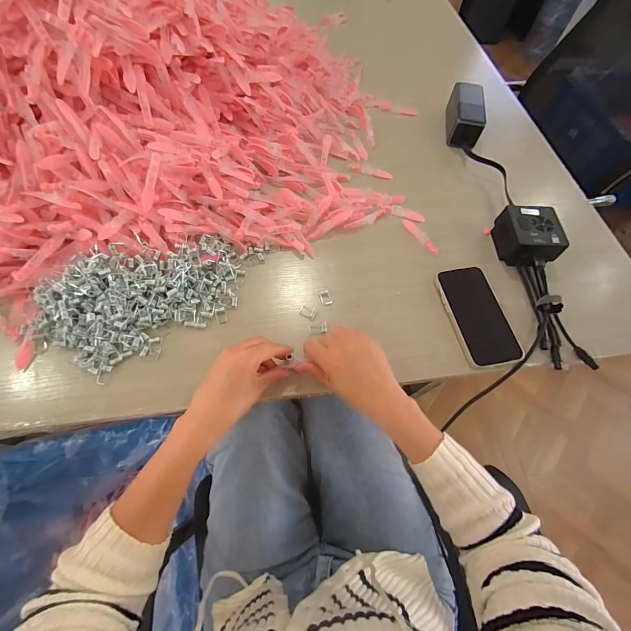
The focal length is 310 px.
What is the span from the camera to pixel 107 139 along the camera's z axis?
425 millimetres

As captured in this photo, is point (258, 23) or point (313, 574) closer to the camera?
point (313, 574)

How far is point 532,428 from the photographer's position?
3.658ft

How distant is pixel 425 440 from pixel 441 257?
0.274 metres

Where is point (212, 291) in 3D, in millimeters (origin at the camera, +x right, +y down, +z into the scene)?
(-142, -34, 433)

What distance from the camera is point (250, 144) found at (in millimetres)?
516

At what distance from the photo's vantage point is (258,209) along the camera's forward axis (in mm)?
492

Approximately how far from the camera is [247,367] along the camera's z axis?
316 mm

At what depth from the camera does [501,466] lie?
1120mm

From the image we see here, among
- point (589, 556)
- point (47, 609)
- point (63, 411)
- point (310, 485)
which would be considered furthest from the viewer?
point (589, 556)

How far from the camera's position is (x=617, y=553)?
0.992 m

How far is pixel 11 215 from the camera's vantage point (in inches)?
15.88

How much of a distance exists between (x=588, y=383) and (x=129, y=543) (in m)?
1.423

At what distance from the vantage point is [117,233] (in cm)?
42.2

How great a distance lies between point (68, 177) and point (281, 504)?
0.526 m

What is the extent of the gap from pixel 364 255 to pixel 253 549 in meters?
0.433

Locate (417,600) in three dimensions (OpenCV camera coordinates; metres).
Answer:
(0.128, 0.359, 0.396)

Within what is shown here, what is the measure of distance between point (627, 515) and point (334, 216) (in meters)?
1.362

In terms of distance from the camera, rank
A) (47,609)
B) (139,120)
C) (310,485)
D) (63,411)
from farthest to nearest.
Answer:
(310,485) > (139,120) > (63,411) > (47,609)

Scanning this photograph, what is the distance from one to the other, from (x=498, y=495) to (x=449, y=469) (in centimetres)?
5.4

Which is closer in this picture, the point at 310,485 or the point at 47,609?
the point at 47,609

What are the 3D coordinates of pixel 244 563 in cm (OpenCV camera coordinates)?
(-9.3, 32.5, 41.2)
